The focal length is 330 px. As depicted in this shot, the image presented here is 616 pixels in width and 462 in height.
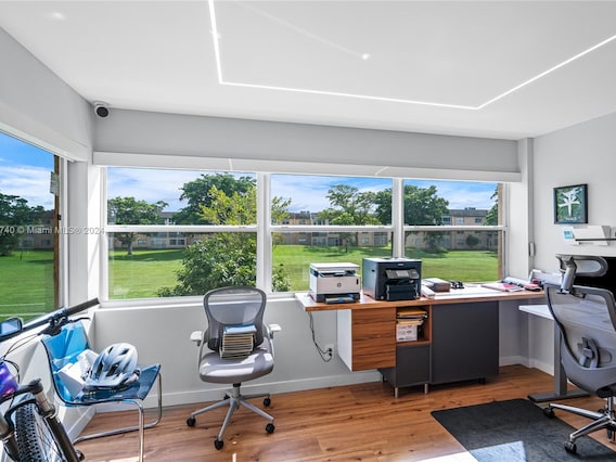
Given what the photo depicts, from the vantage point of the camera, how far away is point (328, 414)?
261 centimetres

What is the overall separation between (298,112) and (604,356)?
278cm

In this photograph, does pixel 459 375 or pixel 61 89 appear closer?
pixel 61 89

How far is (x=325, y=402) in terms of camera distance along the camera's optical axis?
2786mm

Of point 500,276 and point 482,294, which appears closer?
point 482,294

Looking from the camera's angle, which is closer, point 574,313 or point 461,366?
point 574,313

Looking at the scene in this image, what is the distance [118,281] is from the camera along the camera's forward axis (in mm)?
2890

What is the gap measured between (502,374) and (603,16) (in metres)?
3.10

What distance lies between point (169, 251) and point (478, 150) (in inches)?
131

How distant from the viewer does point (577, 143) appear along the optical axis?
3.07 meters

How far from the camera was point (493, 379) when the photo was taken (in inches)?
125

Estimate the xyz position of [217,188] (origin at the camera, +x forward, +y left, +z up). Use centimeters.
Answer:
(305, 84, 40)

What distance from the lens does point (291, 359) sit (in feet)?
9.85

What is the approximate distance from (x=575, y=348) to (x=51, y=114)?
3818 mm

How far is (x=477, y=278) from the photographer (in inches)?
147

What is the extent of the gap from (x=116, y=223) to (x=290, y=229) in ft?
5.01

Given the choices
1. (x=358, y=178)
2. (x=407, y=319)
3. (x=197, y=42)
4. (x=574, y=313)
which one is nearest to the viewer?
(x=197, y=42)

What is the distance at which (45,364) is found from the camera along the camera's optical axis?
2.05 metres

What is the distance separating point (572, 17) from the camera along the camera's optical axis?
1.52 meters

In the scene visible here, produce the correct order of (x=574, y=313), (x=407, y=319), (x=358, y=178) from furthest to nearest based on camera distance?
(x=358, y=178), (x=407, y=319), (x=574, y=313)

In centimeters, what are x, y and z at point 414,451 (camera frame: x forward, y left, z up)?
(215, -71, -146)

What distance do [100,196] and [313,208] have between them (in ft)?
6.19

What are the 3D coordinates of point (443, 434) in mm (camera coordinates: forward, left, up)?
(2331, -970, -1459)
